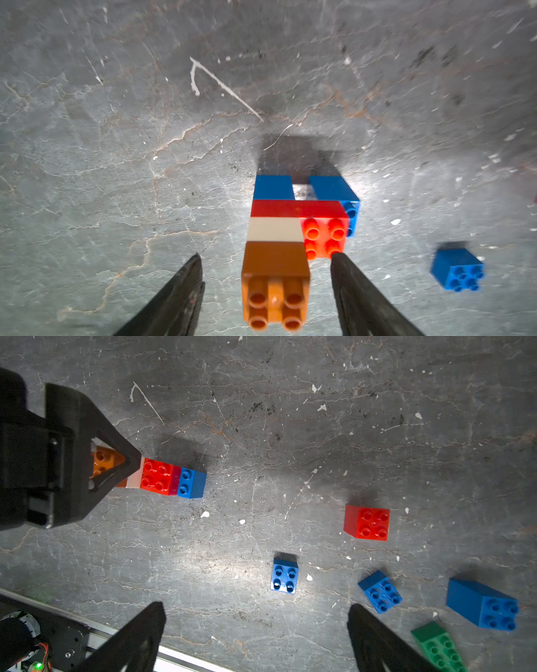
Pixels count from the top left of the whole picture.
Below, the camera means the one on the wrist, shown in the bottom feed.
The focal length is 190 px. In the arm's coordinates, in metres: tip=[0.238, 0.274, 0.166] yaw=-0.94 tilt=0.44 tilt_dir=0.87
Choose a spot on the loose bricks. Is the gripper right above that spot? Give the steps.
Loose bricks: pixel (285, 575)
Where the gripper would land: (272, 541)
Offset right in the picture ≈ 0.016 m
Offset up in the picture ≈ -0.034 m
Picture right, in the arm's axes = (cos(yaw), sin(yaw)) = (cos(-0.94), sin(-0.94)) = (0.590, -0.808)
Picture up, in the arm's axes = (-sin(yaw), cos(yaw)) = (0.808, 0.590)
Move = offset right · picture right + offset up · picture up = 0.016 · (0.590, -0.808) + (-0.034) · (0.808, 0.590) = (-0.018, -0.033) m
Goal = tip + move = (0.238, 0.274) + (-0.018, -0.033) = (0.220, 0.241) m
Distance to move = √((-0.018)² + (-0.033)²) = 0.038 m
Lined up (within 0.02 m)? 0.038 ≥ 0.02, so no
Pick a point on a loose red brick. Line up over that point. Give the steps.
Loose red brick: pixel (367, 523)
Where the gripper would land: (272, 541)
Offset right in the picture ≈ 0.101 m
Offset up in the picture ≈ 0.030 m
Picture right, in the arm's axes = (cos(yaw), sin(yaw)) = (cos(-0.94), sin(-0.94)) = (0.590, -0.808)
Picture up, in the arm's axes = (-sin(yaw), cos(yaw)) = (0.808, 0.590)
Move = offset right · picture right + offset up · picture up = 0.101 · (0.590, -0.808) + 0.030 · (0.808, 0.590) = (0.084, -0.064) m
Goal = tip + move = (0.238, 0.274) + (0.084, -0.064) = (0.322, 0.210) m
Distance to move = √(0.084² + (-0.064)²) = 0.106 m
Lined up before moving (within 0.02 m)? 0.106 ≥ 0.02, so no
